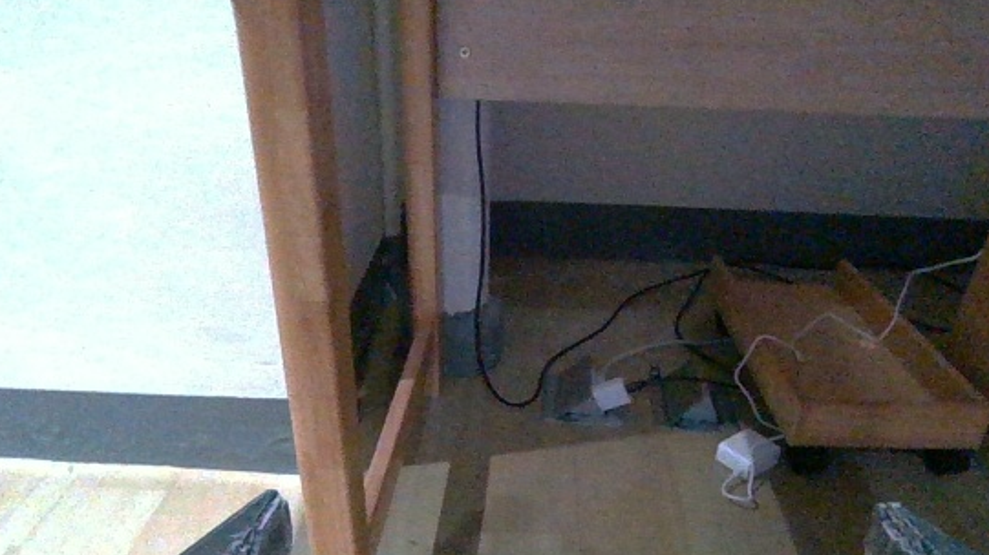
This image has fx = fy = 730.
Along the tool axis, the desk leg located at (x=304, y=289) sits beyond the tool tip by 0.33 m.
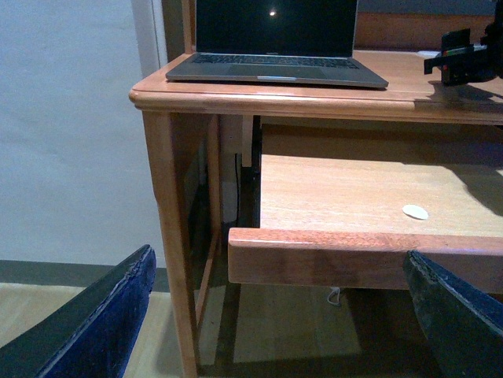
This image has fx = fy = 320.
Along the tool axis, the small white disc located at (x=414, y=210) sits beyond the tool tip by 0.19 m.
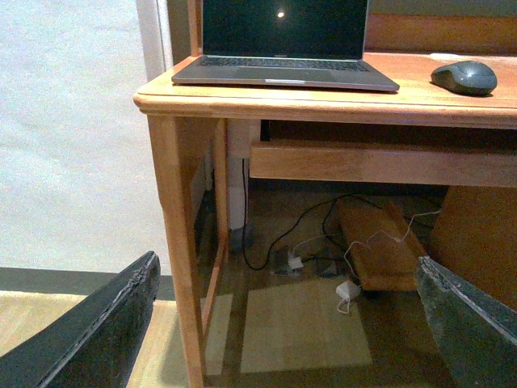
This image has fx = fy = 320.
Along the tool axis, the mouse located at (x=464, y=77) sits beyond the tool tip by 0.35 m.
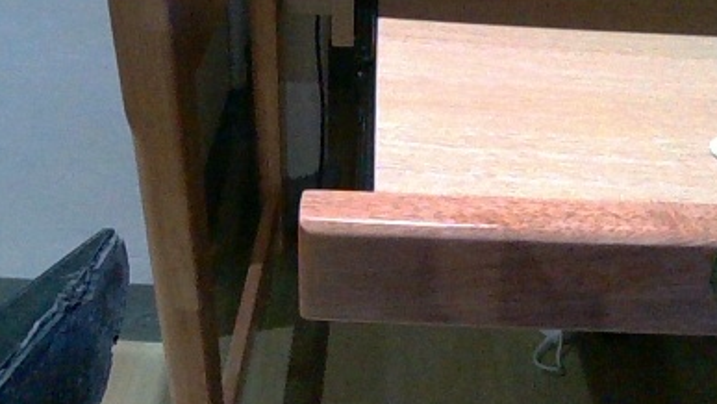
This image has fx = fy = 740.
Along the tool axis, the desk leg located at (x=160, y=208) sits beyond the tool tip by 0.33 m.
